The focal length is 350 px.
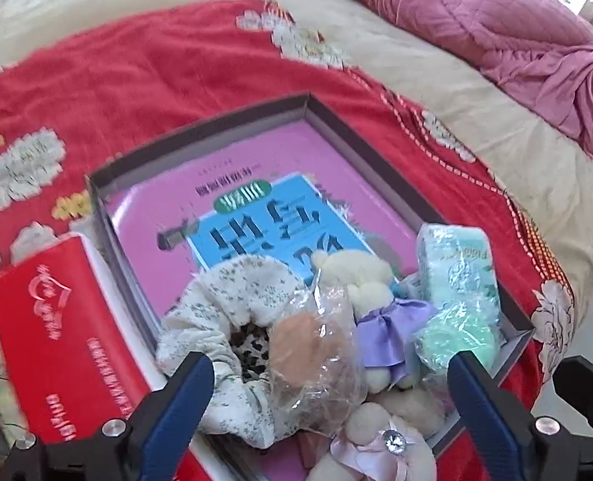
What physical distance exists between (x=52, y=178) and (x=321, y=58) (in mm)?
364

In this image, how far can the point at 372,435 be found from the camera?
0.492 ft

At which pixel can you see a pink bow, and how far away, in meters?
(376,465), 0.137 meters

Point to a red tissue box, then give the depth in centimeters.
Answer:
(77, 375), 11.9 centimeters

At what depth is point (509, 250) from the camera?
0.292 m

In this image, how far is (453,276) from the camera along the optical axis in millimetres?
205

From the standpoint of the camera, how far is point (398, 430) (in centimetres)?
16.0

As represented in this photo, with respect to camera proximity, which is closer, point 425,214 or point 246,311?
point 246,311

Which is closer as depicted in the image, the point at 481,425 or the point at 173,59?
the point at 481,425

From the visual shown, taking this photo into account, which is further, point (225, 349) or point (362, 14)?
point (362, 14)

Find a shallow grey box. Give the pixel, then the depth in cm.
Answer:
(201, 134), 28.8 cm

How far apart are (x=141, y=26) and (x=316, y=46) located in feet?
0.895

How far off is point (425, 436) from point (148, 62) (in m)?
0.490

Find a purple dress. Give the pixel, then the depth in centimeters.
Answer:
(384,341), 18.2 centimeters

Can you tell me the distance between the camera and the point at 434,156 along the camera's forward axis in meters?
0.346

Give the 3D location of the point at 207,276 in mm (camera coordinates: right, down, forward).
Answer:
(-49, 19, 185)

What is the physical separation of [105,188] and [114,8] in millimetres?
529

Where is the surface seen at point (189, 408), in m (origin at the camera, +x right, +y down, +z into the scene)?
(-0.034, 0.051, 0.094)

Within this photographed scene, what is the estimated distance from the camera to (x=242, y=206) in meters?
0.274

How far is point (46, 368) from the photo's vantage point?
116mm

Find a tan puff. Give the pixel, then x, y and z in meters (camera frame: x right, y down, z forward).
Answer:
[308, 353], at (0.005, 0.049, 0.144)

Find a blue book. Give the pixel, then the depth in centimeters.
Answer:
(257, 224), 26.6 centimeters

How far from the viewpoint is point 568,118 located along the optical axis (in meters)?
0.494
